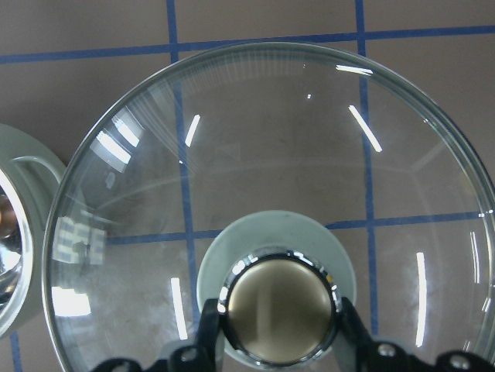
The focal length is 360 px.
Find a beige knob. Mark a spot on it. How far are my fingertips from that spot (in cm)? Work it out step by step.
Where the fingertips would meet: at (276, 318), depth ~ 16.0 cm
Beige knob: at (279, 306), depth ~ 13.6 cm
Ahead = object depth - fingertip depth = 13.6 - 16.0 = -2.4 cm
Right of the fingertips ~ 0.0 cm
Down from the fingertips ~ -1.3 cm
Distance = sqrt(ahead**2 + right**2 + down**2) = sqrt((-2.4)**2 + 0.0**2 + (-1.3)**2) = 2.7 cm
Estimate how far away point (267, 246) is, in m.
0.159
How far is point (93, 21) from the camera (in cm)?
44.0
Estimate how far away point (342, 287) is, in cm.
15.8
